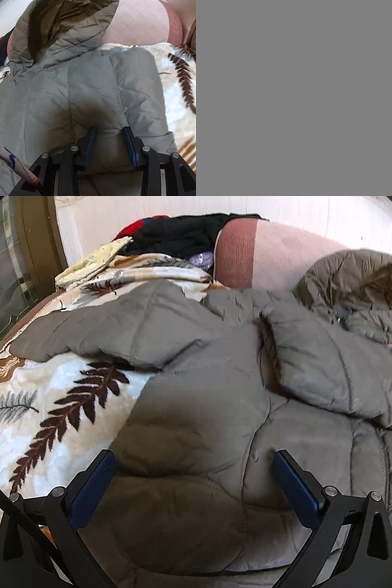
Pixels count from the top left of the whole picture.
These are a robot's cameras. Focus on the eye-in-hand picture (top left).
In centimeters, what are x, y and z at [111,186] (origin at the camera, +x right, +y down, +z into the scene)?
(1.1, 9.7, 7.8)

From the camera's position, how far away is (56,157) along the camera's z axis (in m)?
0.063

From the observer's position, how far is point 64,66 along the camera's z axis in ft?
0.600

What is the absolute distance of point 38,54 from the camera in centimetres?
24.1

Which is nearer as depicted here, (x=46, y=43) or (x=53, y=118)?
(x=53, y=118)

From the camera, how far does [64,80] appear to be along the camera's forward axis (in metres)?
0.152

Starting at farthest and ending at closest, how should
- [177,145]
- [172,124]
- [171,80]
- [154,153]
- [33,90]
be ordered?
1. [171,80]
2. [33,90]
3. [172,124]
4. [177,145]
5. [154,153]

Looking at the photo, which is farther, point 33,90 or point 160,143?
point 33,90

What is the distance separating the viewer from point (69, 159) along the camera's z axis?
5.9 centimetres

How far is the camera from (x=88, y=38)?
20.8cm

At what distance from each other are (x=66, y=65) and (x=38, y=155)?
162mm

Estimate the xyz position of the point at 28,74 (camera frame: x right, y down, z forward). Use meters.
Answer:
(-0.194, -0.067, 0.224)

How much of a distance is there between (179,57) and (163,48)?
0.199ft

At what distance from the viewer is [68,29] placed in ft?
0.747

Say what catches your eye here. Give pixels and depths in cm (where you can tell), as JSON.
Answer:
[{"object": "folded sleeve", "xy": [111, 88], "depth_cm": 12.2}, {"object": "hood", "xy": [58, 23]}]

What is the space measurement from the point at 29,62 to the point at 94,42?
191 millimetres

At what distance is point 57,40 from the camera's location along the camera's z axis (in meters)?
0.212

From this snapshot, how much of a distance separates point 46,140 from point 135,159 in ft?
0.331
